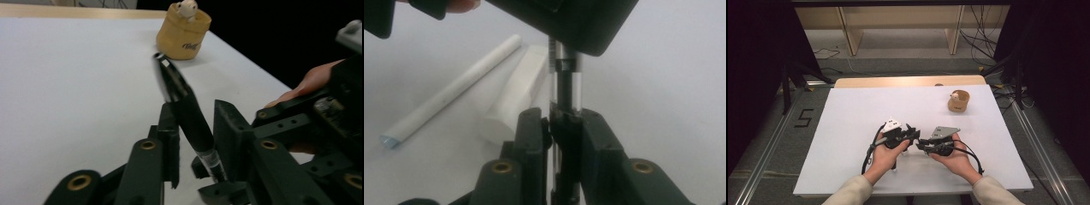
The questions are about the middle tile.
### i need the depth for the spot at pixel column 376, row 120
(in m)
approx. 0.184 m

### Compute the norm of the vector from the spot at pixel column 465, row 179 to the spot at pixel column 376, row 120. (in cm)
approx. 9.5 cm

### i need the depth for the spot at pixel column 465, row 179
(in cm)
approx. 14.8 cm

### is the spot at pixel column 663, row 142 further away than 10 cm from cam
yes

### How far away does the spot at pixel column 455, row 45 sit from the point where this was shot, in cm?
approx. 24.9 cm

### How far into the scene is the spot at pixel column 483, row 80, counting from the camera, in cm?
approx. 21.1 cm

